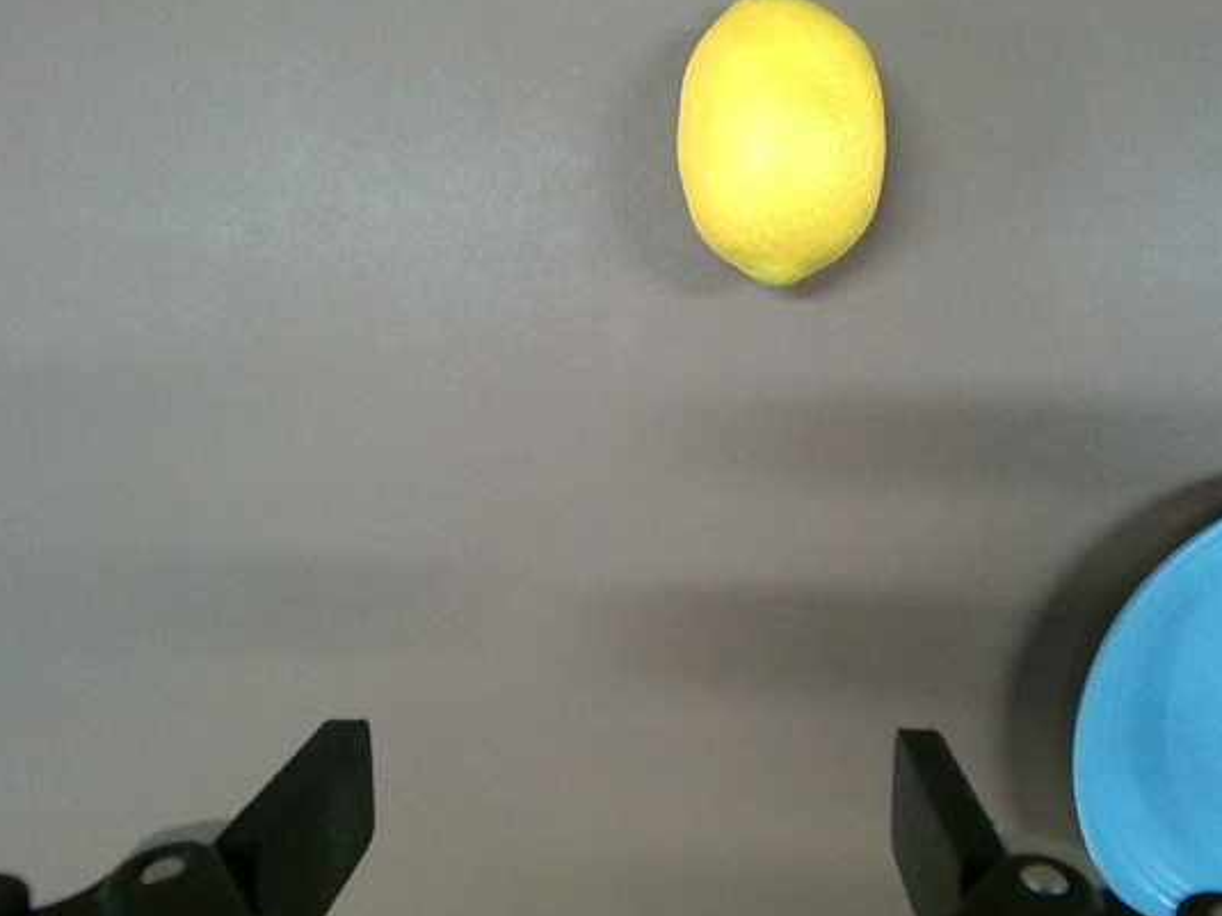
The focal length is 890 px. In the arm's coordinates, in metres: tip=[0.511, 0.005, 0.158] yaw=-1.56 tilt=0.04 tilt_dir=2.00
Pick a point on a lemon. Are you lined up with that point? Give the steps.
Lemon: at (782, 106)
Going straight down, the gripper lands at: (677, 561)
Gap right in the image ≈ 0.036 m
Gap up in the image ≈ 0.144 m
Image right, in the arm's axes = (cos(yaw), sin(yaw)) = (cos(-1.56), sin(-1.56)) = (0.011, -1.000)
Image up, in the arm's axes = (-sin(yaw), cos(yaw)) = (1.000, 0.011)
Move = gap right · image right + gap up · image up = 0.036 · (0.011, -1.000) + 0.144 · (1.000, 0.011) = (0.144, -0.034) m
Target = tip + move = (0.511, 0.005) + (0.144, -0.034) = (0.655, -0.029) m
Distance to move = √(0.144² + (-0.034)²) = 0.148 m
Lined up (within 0.02 m)? 0.148 ≥ 0.02, so no
